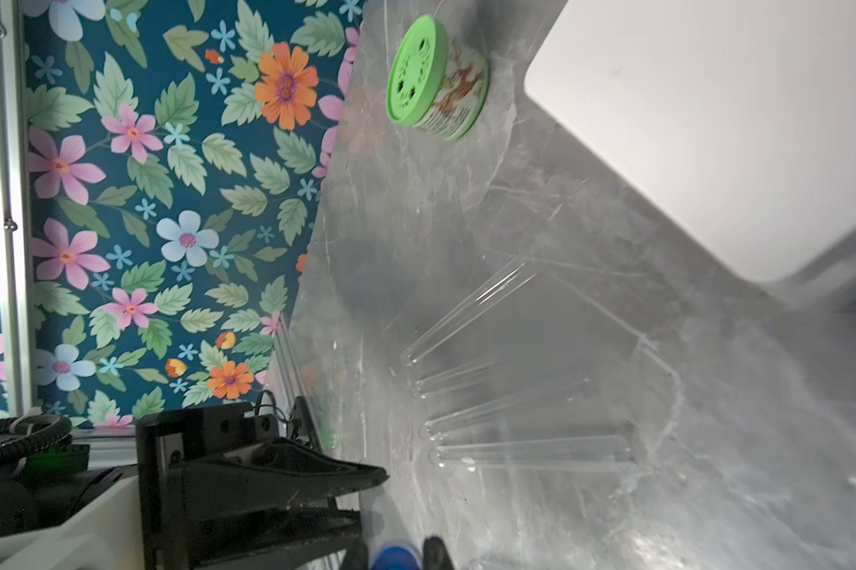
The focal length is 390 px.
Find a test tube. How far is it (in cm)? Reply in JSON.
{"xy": [520, 271], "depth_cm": 24.9}
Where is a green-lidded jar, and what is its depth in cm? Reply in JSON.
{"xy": [438, 72], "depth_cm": 26.9}
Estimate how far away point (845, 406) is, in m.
0.126
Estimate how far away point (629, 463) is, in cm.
18.0
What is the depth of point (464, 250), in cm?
29.8
